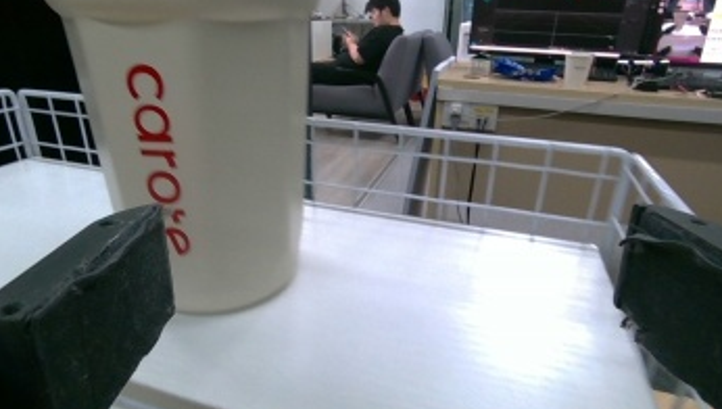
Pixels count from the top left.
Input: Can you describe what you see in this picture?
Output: A large cup stands on a white surface with a wire railing between two black gripper fingers, while behind it a person sits in a chair near a desk with screens.
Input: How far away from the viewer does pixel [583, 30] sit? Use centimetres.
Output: 165.1 cm
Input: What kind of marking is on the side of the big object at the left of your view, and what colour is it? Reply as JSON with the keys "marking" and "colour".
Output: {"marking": "lettering", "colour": "red"}
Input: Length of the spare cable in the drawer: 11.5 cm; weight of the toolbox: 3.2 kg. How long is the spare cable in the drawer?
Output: 11.5 cm
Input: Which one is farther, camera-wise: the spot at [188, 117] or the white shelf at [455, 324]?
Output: the white shelf
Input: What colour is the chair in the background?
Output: The chair in the background is grey.
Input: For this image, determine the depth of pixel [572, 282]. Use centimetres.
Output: 19.9 cm
